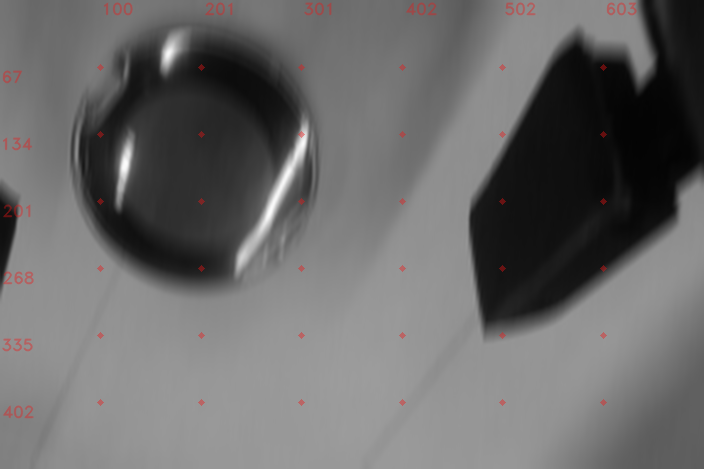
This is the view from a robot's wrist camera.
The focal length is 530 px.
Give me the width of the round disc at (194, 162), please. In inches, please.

2.4 in

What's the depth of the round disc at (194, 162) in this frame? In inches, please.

5.2 in

